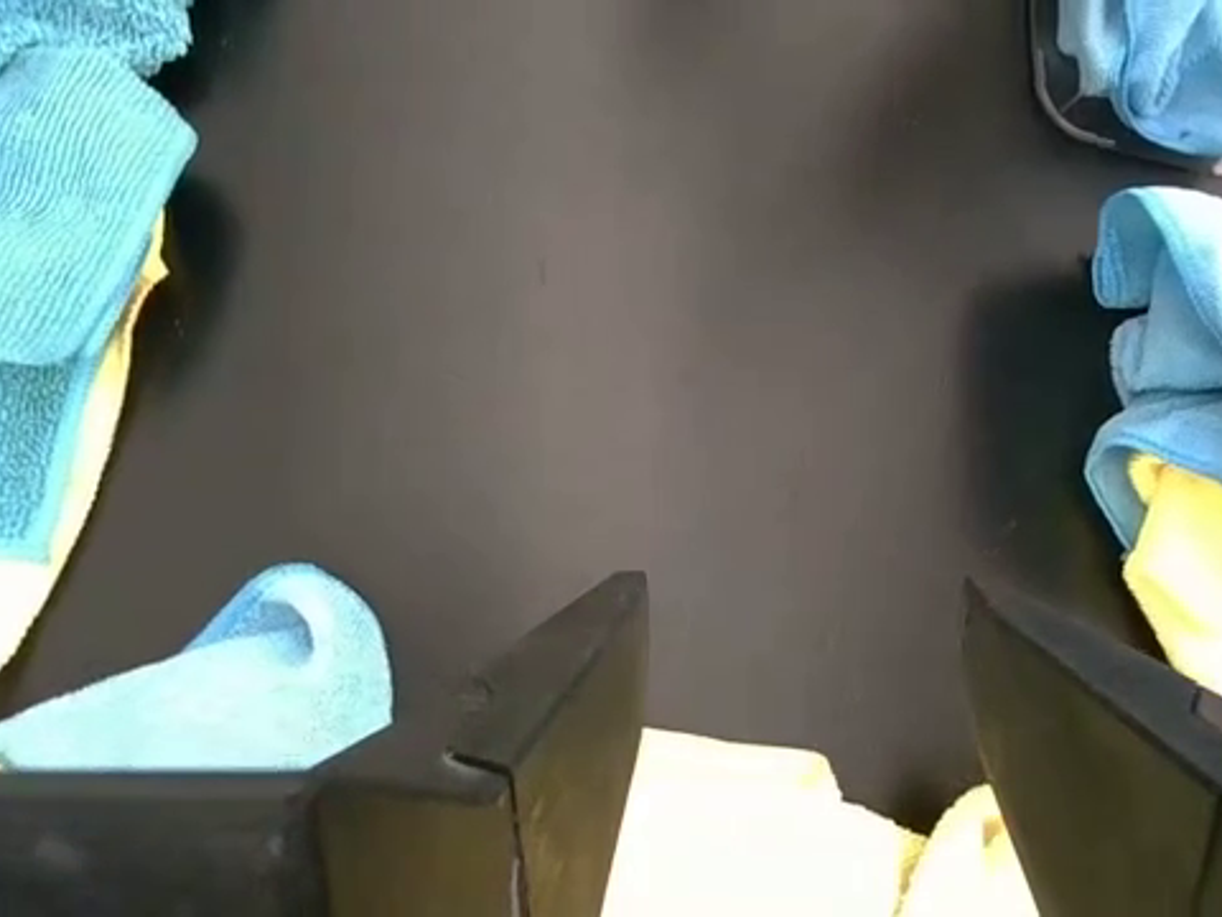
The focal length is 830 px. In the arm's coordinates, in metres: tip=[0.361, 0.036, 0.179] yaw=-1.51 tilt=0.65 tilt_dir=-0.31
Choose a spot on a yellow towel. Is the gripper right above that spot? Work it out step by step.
Yellow towel: at (731, 790)
Spot straight below the gripper: (625, 641)
Gap right in the image ≈ 0.033 m
Gap up in the image ≈ -0.047 m
Image right, in the arm's axes = (cos(yaw), sin(yaw)) = (cos(-1.51), sin(-1.51)) = (0.061, -0.998)
Image up, in the arm's axes = (-sin(yaw), cos(yaw)) = (0.998, 0.061)
Move = gap right × image right + gap up × image up = 0.033 × (0.061, -0.998) + (-0.047) × (0.998, 0.061) = (-0.045, -0.036) m
Goal = tip + move = (0.361, 0.036) + (-0.045, -0.036) = (0.316, 0.000) m
Distance to move = √((-0.045)² + (-0.036)²) = 0.058 m
Lined up (within 0.02 m)? 0.058 ≥ 0.02, so no
